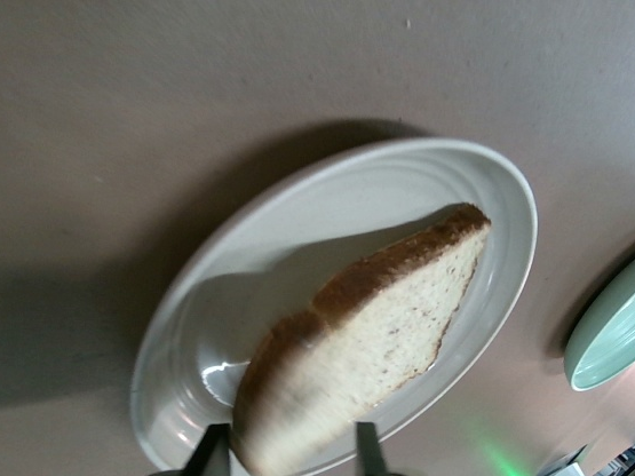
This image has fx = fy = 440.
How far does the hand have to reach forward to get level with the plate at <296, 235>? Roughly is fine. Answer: 11 mm.
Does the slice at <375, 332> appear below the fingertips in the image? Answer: No.
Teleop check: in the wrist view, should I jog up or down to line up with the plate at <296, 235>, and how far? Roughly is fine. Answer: 78 mm up.
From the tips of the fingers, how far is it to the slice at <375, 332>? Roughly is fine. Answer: 53 mm.
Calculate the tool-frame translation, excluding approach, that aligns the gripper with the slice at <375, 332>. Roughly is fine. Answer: 32 mm right, 40 mm up.
